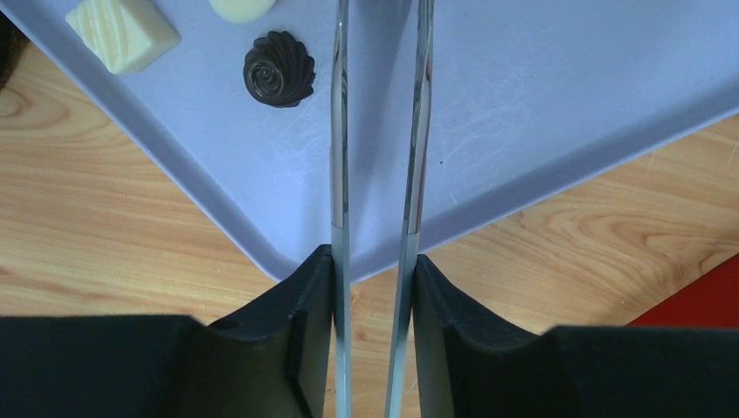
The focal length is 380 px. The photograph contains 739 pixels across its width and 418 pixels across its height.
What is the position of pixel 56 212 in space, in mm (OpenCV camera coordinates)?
(-173, 0, 201)

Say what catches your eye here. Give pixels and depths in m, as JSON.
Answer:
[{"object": "cream block", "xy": [122, 32], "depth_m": 0.135}, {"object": "lavender tray", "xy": [540, 104], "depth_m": 0.160}]

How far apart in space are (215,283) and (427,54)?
176 millimetres

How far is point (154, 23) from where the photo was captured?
140 millimetres

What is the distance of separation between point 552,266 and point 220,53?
19.8cm

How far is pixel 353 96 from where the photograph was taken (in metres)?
0.161

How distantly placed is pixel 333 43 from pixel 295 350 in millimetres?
120

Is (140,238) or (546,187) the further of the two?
(140,238)

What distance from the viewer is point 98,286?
9.09 inches

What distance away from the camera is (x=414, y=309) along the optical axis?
130 millimetres

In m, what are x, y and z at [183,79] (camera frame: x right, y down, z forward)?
(-0.082, -0.057, 0.159)

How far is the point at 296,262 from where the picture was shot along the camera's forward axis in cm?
20.9

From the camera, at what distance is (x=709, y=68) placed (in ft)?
0.486

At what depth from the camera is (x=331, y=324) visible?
0.136 meters

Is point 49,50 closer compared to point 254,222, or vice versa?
point 49,50

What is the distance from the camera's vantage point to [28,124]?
0.572ft

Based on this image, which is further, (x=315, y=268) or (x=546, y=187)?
(x=546, y=187)

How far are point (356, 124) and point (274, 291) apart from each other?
9.2cm
